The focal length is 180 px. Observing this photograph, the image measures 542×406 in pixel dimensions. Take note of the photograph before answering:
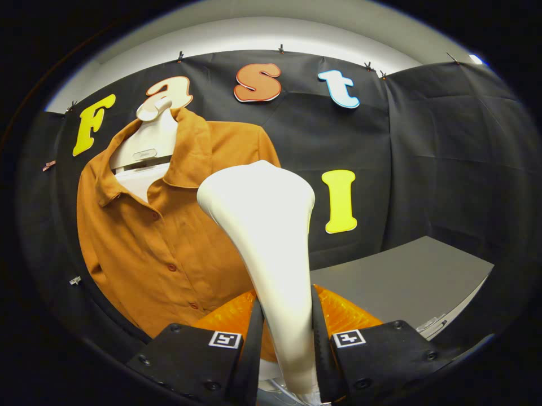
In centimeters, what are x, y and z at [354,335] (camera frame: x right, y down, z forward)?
(3.5, 6.7, 5.5)

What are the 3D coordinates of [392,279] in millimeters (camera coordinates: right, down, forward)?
(281, 204, 328)

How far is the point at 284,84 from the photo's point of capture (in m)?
0.662

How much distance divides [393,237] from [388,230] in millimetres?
62

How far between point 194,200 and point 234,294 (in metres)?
0.187

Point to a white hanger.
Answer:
[145, 146]

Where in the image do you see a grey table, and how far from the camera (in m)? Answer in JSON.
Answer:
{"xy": [408, 282], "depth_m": 0.300}

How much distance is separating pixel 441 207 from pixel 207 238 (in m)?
1.023

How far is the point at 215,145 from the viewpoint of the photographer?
261 millimetres

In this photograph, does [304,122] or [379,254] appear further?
[304,122]

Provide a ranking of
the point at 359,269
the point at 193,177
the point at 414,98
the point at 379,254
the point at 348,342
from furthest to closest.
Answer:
1. the point at 414,98
2. the point at 379,254
3. the point at 359,269
4. the point at 193,177
5. the point at 348,342

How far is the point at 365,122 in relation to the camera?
778 mm

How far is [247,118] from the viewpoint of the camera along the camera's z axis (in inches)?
26.27

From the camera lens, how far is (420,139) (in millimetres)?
683

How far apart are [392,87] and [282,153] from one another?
35.65 inches

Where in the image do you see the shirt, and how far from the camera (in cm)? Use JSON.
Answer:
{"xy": [160, 248], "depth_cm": 24.6}

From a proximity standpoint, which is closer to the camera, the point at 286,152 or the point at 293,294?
the point at 293,294

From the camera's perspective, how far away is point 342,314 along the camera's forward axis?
0.267ft

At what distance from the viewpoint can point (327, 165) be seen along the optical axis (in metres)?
0.777

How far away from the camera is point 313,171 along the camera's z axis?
0.768 metres

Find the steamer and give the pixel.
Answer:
(261,225)
